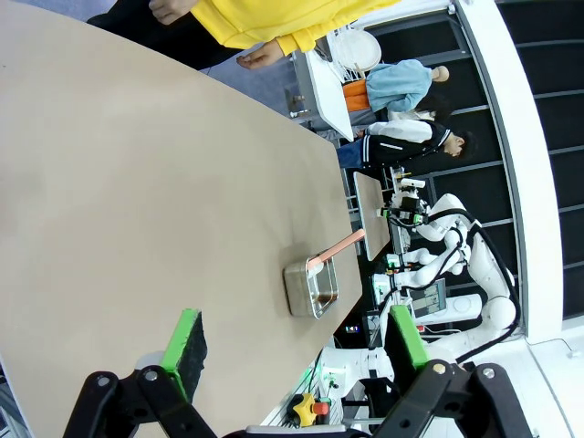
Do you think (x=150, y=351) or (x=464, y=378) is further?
(x=150, y=351)

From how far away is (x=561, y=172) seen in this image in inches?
127.34

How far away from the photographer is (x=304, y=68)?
1.291 metres

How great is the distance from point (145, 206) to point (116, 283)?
3.91 inches

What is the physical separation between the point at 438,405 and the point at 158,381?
0.092 meters

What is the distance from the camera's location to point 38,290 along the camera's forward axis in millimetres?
222

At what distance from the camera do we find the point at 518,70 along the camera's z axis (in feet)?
10.918

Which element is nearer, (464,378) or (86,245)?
(464,378)

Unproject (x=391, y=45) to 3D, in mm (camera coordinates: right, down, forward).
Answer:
(1466, -2609, 4203)

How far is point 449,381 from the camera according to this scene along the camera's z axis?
3.70 inches

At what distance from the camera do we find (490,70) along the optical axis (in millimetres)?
3504

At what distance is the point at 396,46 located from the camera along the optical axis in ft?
13.708

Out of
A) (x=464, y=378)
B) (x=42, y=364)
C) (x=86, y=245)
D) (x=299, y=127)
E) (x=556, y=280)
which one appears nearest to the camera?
(x=464, y=378)

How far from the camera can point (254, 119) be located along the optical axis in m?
0.659

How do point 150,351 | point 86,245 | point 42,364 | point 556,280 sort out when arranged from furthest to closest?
point 556,280 → point 150,351 → point 86,245 → point 42,364

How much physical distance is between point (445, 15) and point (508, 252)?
3537mm

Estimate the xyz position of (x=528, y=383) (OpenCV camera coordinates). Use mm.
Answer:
(2735, 1839, 2796)

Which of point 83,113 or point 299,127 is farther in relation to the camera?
point 299,127

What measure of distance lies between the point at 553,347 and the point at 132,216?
193.62 inches

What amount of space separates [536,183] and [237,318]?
4.384 metres

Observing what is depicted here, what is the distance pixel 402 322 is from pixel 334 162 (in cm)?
111.2

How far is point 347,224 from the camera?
1.194 meters

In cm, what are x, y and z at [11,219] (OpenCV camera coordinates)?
(-23.5, -0.4, 20.7)
